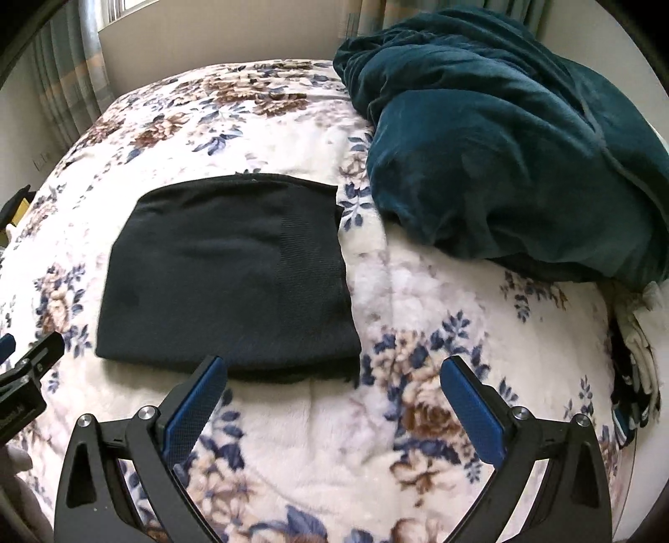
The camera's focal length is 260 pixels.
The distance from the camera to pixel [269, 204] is 33.0cm.
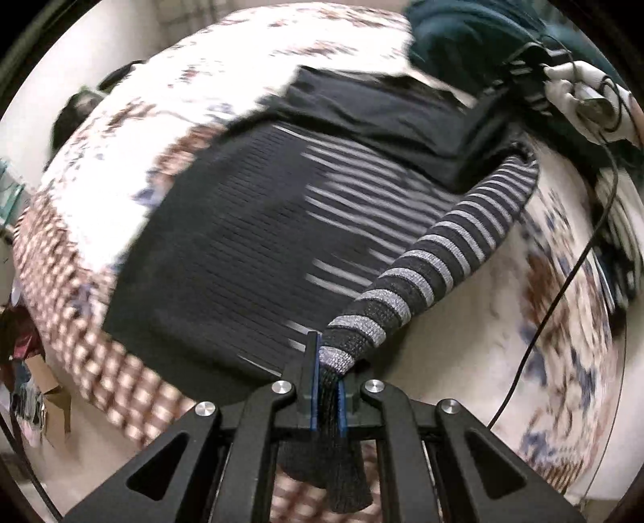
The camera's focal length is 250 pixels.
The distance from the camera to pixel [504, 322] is 27.5cm.
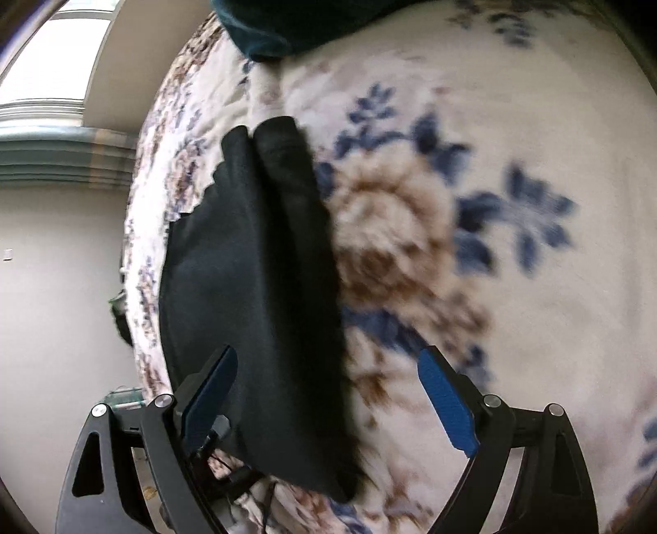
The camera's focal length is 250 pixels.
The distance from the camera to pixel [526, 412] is 6.0cm.
